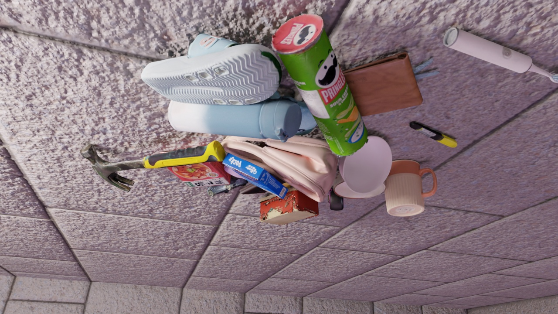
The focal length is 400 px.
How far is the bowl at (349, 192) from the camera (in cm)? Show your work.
Edges: (335, 179), (383, 192)
Real size across the view ≈ 11.2 cm
Apparent size = sqrt((383 - 335)^2 + (192 - 179)^2) = 50 px
Depth = focal length * real size / apparent size = 400 * 11.2 / 50 = 89.6 cm
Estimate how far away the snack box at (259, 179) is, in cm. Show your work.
Edges: (223, 159), (287, 191)
Real size across the view ≈ 14.3 cm
Apparent size = sqrt((287 - 223)^2 + (191 - 159)^2) = 72 px
Depth = focal length * real size / apparent size = 400 * 14.3 / 72 = 79.4 cm
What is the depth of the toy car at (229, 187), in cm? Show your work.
Edges: (207, 194), (243, 179)
Real size across the view ≈ 9.5 cm
Apparent size = sqrt((243 - 207)^2 + (194 - 179)^2) = 39 px
Depth = focal length * real size / apparent size = 400 * 9.5 / 39 = 97.4 cm
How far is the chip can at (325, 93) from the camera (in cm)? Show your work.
Edges: (292, 18), (347, 156)
Real size across the view ≈ 21.9 cm
Apparent size = sqrt((347 - 292)^2 + (156 - 18)^2) = 149 px
Depth = focal length * real size / apparent size = 400 * 21.9 / 149 = 58.8 cm
